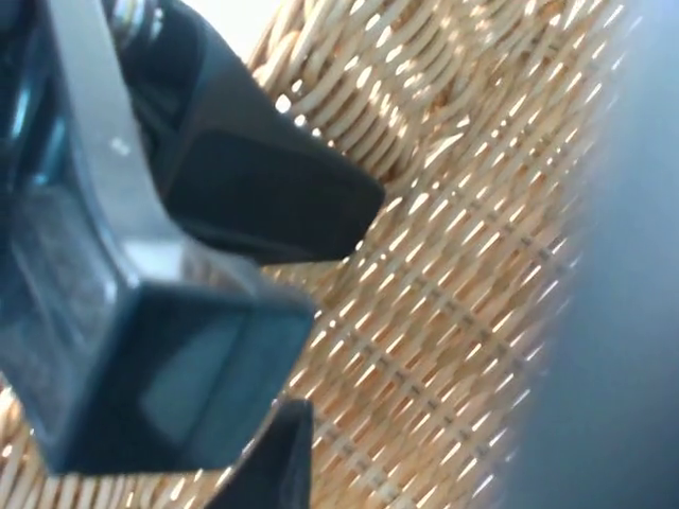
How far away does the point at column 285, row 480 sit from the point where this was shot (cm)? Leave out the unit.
9
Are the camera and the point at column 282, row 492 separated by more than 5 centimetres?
Yes.
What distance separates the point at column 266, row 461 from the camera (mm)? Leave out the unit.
93
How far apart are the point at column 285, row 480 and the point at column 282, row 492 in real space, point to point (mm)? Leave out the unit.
3
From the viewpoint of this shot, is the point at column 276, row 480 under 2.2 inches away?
No.
